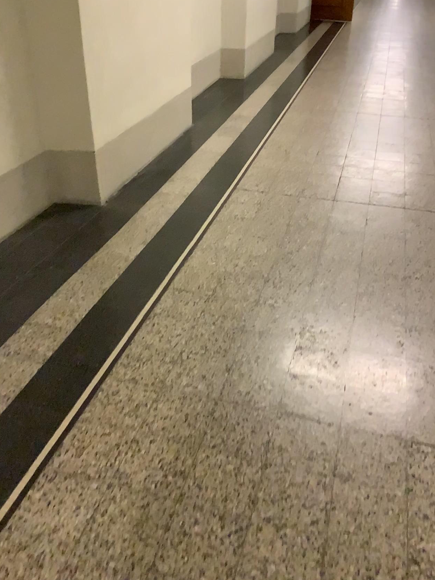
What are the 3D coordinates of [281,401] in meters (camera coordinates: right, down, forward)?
(0.21, 0.37, 1.84)

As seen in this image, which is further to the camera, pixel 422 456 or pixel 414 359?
pixel 414 359

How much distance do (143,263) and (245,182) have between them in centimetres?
116

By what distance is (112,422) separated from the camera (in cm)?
175

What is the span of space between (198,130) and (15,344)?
2777 millimetres

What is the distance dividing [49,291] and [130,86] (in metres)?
1.55

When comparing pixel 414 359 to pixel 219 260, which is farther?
pixel 219 260

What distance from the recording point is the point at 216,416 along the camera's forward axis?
5.83 ft

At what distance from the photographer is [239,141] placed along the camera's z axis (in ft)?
13.6

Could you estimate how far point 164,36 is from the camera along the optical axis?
3.77 metres

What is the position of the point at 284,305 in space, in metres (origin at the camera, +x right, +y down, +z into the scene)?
(0.28, 0.06, 2.31)

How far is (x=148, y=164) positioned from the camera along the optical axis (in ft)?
12.2

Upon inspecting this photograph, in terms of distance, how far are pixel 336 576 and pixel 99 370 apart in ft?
3.33

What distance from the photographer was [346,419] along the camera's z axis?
178 cm

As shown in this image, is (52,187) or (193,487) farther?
(52,187)

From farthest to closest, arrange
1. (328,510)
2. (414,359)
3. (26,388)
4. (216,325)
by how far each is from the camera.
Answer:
1. (216,325)
2. (414,359)
3. (26,388)
4. (328,510)

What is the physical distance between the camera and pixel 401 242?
9.24ft

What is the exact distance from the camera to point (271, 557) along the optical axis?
138cm

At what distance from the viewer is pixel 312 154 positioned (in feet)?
12.9

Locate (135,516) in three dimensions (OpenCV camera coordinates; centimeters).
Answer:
(-21, 59, 147)

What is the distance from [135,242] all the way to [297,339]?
3.46ft

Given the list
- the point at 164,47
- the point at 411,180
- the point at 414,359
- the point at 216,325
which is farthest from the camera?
the point at 164,47

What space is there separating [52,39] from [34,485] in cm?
211
